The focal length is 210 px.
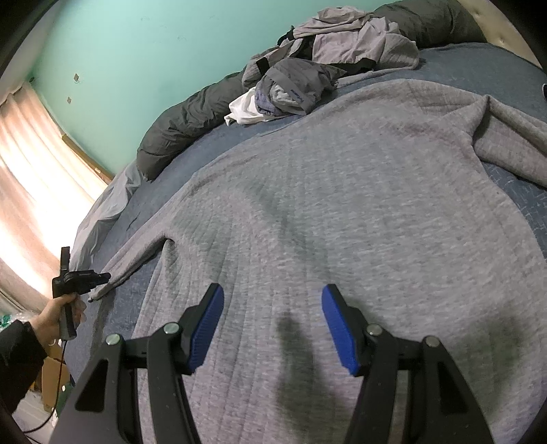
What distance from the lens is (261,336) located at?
0.150m

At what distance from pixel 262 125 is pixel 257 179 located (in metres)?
0.308

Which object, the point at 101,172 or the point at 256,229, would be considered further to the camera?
the point at 101,172

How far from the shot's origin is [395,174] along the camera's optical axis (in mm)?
175

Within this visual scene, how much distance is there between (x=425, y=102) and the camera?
0.584ft

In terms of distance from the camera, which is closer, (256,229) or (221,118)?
(256,229)

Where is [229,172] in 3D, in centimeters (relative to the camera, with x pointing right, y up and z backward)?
(-7.9, 11.1, -36.5)

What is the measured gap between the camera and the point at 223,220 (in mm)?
281

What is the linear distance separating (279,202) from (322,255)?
0.098 metres

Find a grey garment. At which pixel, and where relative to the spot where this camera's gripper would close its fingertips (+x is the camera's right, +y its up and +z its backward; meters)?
[293,87], offset (0.047, 0.364, -0.255)

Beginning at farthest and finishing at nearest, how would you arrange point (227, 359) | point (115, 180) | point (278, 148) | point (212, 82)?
point (115, 180)
point (212, 82)
point (278, 148)
point (227, 359)

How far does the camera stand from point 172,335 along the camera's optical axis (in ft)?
0.217

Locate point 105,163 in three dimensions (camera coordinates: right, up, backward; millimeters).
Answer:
(-1645, 691, -1478)

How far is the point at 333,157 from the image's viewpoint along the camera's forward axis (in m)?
0.243

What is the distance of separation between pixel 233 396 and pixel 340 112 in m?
0.388

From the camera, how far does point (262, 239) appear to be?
0.209m

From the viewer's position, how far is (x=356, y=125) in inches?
10.25
